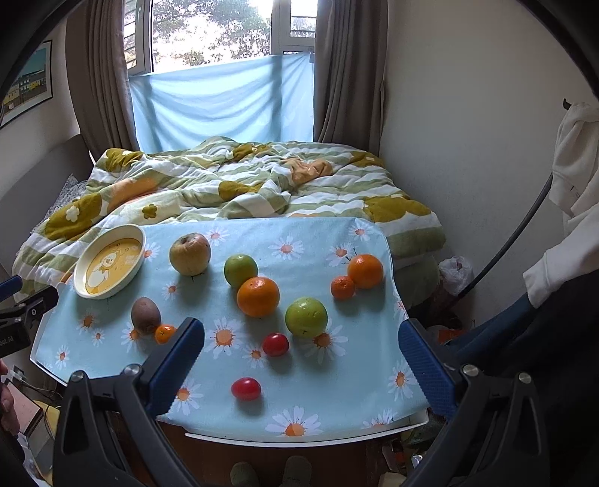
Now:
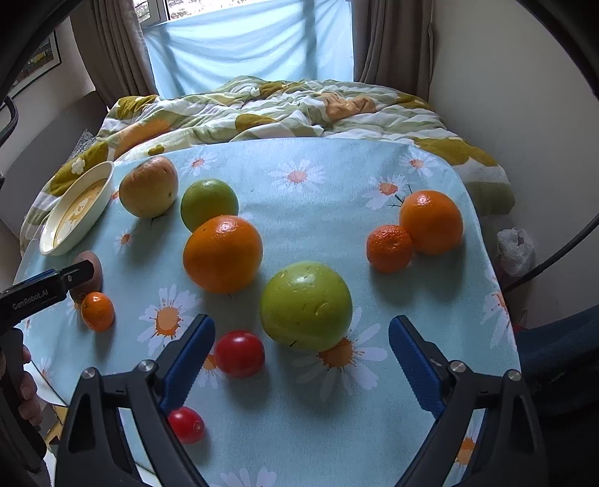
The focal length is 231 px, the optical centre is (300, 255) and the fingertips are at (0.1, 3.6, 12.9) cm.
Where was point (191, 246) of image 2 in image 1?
[243, 294]
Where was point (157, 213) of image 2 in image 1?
[198, 273]
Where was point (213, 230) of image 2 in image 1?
[256, 284]
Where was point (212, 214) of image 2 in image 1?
[247, 276]
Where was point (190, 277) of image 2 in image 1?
[238, 311]
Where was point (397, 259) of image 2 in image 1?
[347, 292]
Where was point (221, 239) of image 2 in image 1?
[262, 289]
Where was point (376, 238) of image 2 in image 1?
[335, 283]
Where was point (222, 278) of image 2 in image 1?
[262, 309]
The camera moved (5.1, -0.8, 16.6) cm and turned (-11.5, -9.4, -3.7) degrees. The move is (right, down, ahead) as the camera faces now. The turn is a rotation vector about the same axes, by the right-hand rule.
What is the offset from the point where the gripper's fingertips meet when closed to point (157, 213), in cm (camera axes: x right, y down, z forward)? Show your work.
Match in image 1: (198, 273)
Lens distortion: too large to triangulate
Depth ~ 22.1 cm
Right of the camera ~ -16.0 cm
Down from the camera ~ -4.7 cm
From the fingertips = (right, down, depth) - fingertips = (-16.0, -4.7, 22.1) - (0.1, 3.6, 12.9) = (-16.1, -8.3, 9.2) cm
Between the fingers? no
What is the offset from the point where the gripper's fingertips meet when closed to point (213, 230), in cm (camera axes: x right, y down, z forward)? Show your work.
Match in image 1: (256, 284)
Lens distortion: small
With the camera's turn undone = (256, 284) rotated by (11.5, 9.4, 3.7) degrees = (294, 236)
Shift in x = 294 - 213 = 81 px
Pixels from centre = 294 - 300 = -6 px
Depth = (focal length * move right - pixels from centre * move ahead) / shift = (231 * 5.1 - (-6) * 16.6) / 81 = (1178.1 - (-99.6)) / 81 = 1277.7 / 81 = 15.8 cm
Right of the camera ~ -6.3 cm
Down from the camera ~ -1.9 cm
From the fingertips = (right, down, depth) - fingertips = (-6.3, -1.9, 15.8) - (0.1, 3.6, 12.9) = (-6.4, -5.5, 2.9) cm
Between the fingers? no
